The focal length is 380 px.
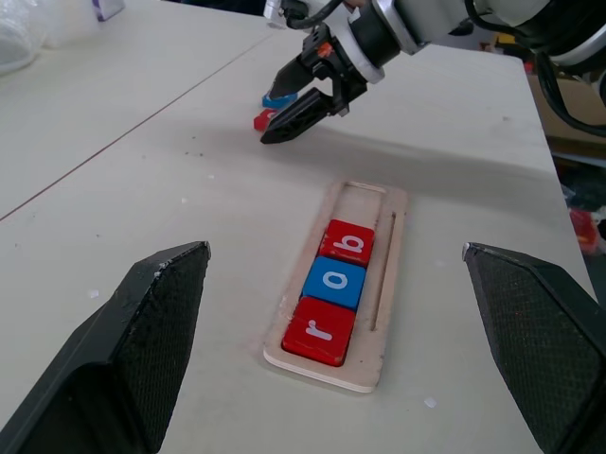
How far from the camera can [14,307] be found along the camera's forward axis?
0.193 metres

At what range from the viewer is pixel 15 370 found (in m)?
0.169

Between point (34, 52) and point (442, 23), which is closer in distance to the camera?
point (442, 23)

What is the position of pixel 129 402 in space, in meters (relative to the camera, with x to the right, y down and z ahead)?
(-0.028, 0.028, 0.061)

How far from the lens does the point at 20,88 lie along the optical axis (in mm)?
378

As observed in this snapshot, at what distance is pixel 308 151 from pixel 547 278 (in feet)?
0.902

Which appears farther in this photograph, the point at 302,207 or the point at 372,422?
the point at 302,207

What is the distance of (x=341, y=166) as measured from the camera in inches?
12.53

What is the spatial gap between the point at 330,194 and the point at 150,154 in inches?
6.07

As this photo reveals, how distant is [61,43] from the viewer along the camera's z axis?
0.471 m

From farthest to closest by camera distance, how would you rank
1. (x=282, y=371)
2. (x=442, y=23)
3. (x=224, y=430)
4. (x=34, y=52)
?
(x=34, y=52), (x=442, y=23), (x=282, y=371), (x=224, y=430)

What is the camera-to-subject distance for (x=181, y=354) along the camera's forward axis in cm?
8.2

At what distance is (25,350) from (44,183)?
0.465 feet

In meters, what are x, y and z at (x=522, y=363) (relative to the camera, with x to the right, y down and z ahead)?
(0.046, 0.027, 0.076)

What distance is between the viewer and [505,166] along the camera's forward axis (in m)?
0.347

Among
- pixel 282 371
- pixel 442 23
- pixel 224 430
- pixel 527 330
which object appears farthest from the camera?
pixel 442 23

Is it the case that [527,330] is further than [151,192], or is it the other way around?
[151,192]

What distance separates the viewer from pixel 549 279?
0.234 ft

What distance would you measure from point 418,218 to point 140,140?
0.792ft

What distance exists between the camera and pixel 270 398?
0.562 feet

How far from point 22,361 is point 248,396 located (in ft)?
0.350

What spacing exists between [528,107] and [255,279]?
17.09 inches

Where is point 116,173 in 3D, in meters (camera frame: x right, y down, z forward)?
(-0.142, -0.045, 0.286)
